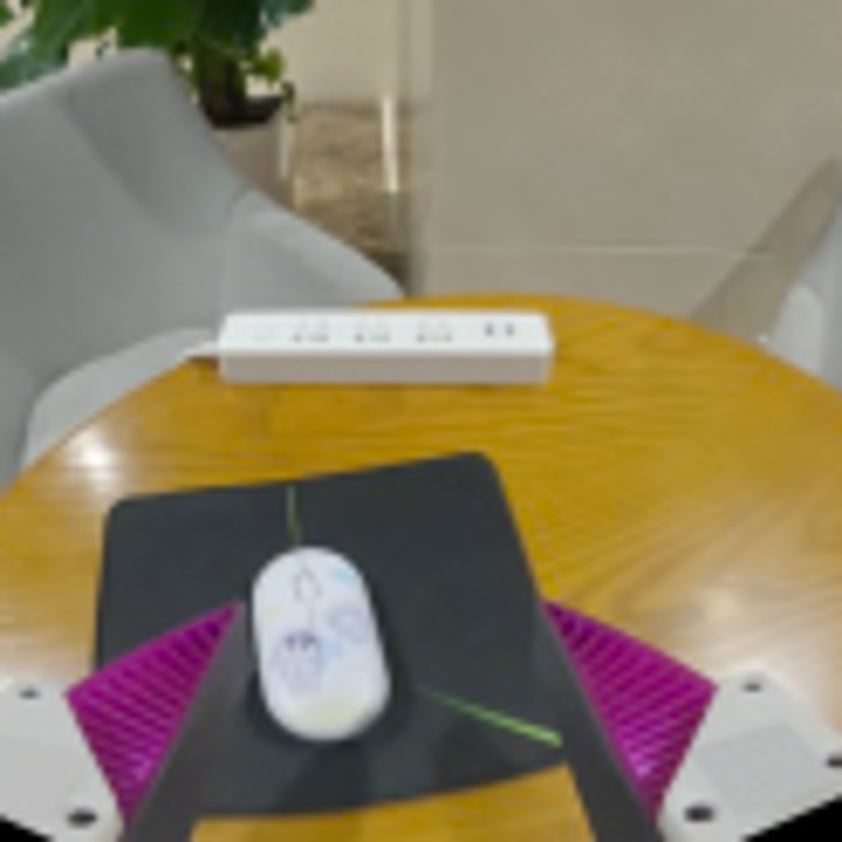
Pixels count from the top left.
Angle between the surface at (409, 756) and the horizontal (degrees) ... 1
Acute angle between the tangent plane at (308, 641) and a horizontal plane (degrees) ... 7
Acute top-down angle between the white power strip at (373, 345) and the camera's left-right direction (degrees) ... 1
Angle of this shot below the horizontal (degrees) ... 48
